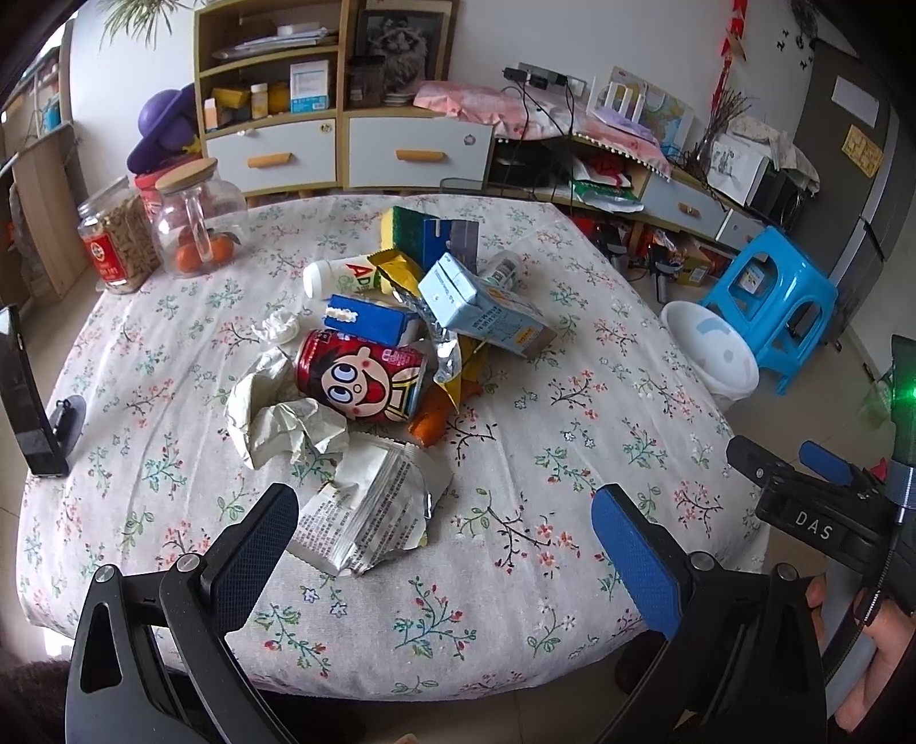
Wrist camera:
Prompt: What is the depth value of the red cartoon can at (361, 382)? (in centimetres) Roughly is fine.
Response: 21 cm.

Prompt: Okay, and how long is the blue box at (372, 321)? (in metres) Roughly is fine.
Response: 0.06 m.

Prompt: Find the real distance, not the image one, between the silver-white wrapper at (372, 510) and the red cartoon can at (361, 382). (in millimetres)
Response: 76 mm.

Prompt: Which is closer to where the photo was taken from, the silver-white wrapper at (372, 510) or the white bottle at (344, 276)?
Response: The silver-white wrapper.

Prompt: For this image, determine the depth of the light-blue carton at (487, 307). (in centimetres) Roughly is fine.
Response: 22 cm.

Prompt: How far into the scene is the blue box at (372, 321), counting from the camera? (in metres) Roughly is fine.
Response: 0.21 m.

